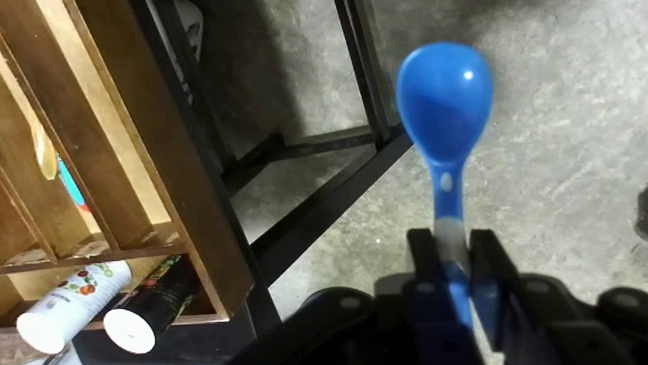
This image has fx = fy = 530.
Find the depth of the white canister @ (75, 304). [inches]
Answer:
18.2 in.
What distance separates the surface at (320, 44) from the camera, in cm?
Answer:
109.1 cm.
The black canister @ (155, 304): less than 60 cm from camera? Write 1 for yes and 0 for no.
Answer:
1
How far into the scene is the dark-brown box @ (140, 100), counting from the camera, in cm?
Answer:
39.5 cm.
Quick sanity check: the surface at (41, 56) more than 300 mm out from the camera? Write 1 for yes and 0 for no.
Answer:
1
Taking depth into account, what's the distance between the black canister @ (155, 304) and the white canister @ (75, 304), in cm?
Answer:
9.3 cm.
